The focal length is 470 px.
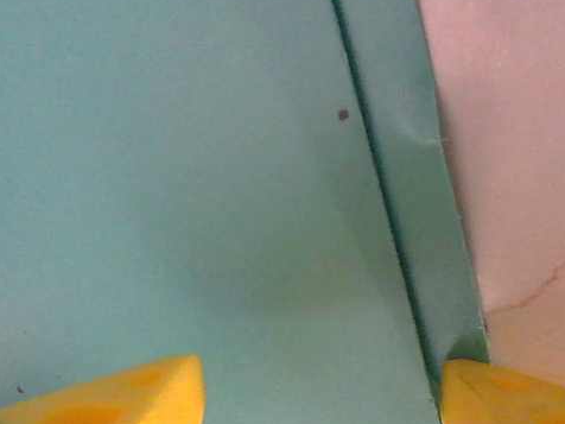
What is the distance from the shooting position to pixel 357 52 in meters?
0.070

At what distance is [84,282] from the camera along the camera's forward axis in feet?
0.440

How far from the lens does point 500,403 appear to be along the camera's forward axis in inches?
2.70

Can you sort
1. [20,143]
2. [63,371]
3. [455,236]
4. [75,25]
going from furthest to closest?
[63,371] → [20,143] → [75,25] → [455,236]

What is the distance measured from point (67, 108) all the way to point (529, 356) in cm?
10.6

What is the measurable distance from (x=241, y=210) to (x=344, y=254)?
2.2 centimetres

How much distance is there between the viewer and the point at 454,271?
3.02 inches

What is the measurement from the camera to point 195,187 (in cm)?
9.7

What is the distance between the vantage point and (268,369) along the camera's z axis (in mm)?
112

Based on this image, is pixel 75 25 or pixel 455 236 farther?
pixel 75 25

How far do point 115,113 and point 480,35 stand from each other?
72 millimetres

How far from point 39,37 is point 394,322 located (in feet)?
0.306

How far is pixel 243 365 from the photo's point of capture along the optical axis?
0.116 m

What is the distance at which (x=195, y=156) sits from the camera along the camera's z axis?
0.306 feet

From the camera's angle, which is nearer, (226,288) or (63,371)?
(226,288)

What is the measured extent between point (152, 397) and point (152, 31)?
0.206 feet

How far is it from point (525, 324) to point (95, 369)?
0.432 ft

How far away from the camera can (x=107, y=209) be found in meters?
0.114

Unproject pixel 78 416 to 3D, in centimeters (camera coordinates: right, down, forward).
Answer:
(-3.1, 3.2, 7.4)

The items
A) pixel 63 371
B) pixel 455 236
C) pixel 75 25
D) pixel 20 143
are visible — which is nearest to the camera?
pixel 455 236

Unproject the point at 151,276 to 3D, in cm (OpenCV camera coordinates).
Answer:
(-3.2, 1.6, 11.7)

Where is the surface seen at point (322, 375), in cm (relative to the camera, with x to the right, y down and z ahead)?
(0.9, 3.7, 10.4)

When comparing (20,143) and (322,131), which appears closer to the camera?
(322,131)
